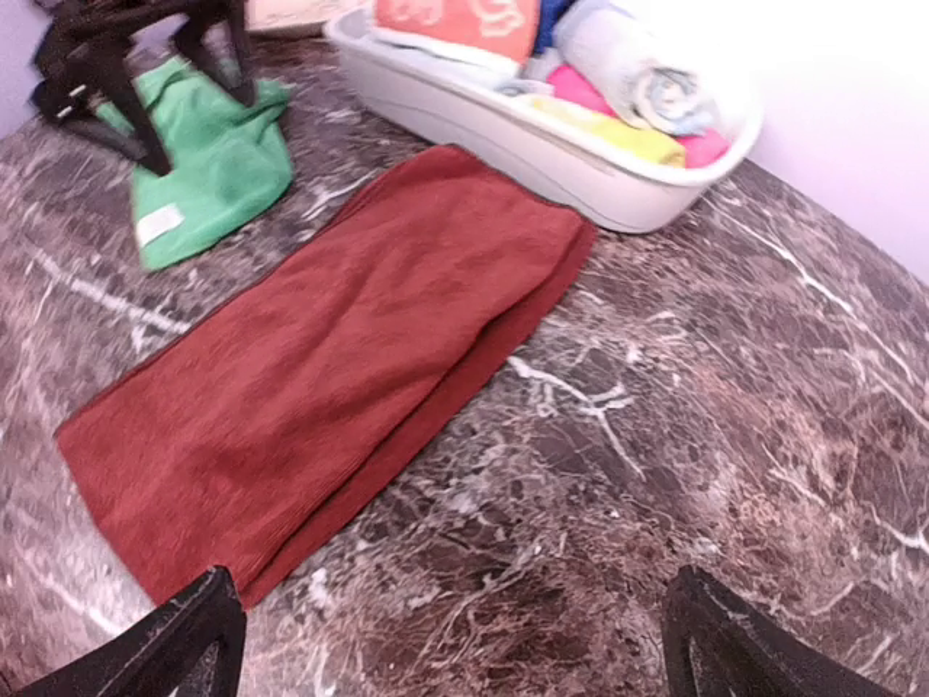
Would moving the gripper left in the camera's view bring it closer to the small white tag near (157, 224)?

Yes.

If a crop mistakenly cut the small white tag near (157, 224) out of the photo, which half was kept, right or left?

Right.

